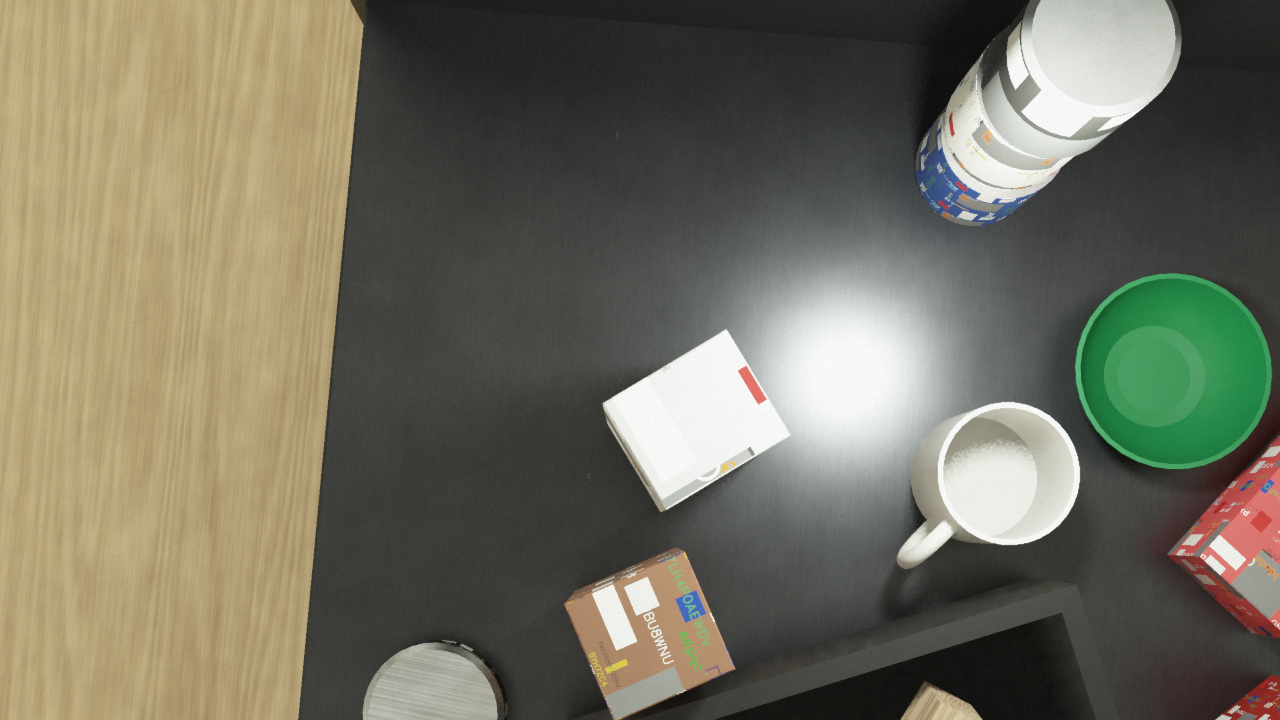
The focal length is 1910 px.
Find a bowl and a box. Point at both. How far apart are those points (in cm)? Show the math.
Bowl: pixel (1173, 371), depth ≈ 119.2 cm
Box: pixel (648, 633), depth ≈ 98.5 cm
Difference in the image plane ≈ 35.4 cm
Depth difference = 119.2 - 98.5 = 20.7 cm
Distance = √(difference in the image plane² + depth difference²) = √(35.4² + 20.7²) = 41.0 cm
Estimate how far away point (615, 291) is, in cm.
119.9
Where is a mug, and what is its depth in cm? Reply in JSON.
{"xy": [991, 479], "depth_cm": 118.6}
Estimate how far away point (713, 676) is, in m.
0.983
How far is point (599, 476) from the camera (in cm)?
118.9
